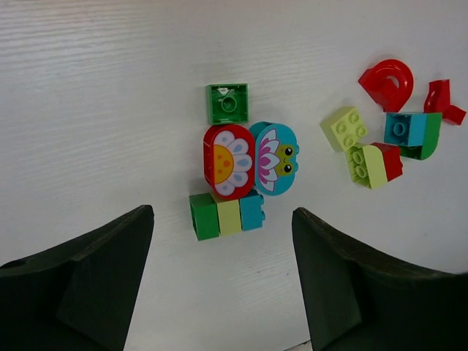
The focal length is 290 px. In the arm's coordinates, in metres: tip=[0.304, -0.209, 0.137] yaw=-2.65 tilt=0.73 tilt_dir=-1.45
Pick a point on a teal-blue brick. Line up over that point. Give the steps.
Teal-blue brick: pixel (252, 216)
Where the gripper would land: (185, 172)
Gap right in the image ≈ 0.053 m
Gap up in the image ≈ -0.036 m
Image right, in the arm's axes = (cos(yaw), sin(yaw)) = (cos(-2.65), sin(-2.65)) = (-0.882, -0.472)
Image up, in the arm's axes = (-sin(yaw), cos(yaw)) = (0.472, -0.882)
Move = gap right × image right + gap up × image up = 0.053 × (-0.882, -0.472) + (-0.036) × (0.472, -0.882) = (-0.064, 0.007) m
New position = tip + move = (0.304, -0.209) + (-0.064, 0.007) = (0.240, -0.202) m
Distance to move = √((-0.064)² + 0.007²) = 0.064 m
Lined up to begin with (within 0.02 m)? 0.064 ≥ 0.02, so no
